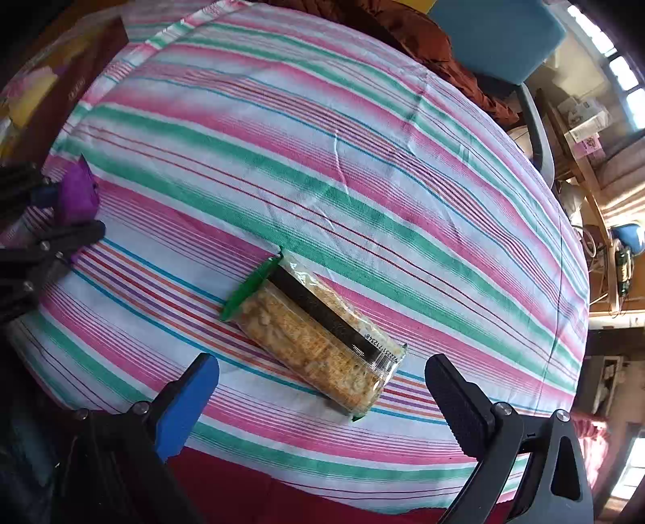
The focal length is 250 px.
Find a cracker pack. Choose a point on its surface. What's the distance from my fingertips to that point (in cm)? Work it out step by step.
Where the fingertips would meet: pixel (323, 350), depth ≈ 12.9 cm
Cracker pack: pixel (318, 334), depth ≈ 13.0 cm
Ahead = object depth − fingertip depth = 13.0 − 12.9 = 0.1 cm
Right of the fingertips ≈ -0.2 cm
Down from the fingertips ≈ -0.9 cm
Distance = √(ahead² + right² + down²) = √(0.1² + (-0.2)² + (-0.9)²) = 0.9 cm
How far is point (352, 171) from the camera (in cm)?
17.2
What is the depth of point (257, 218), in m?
0.150
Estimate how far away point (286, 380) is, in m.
0.141
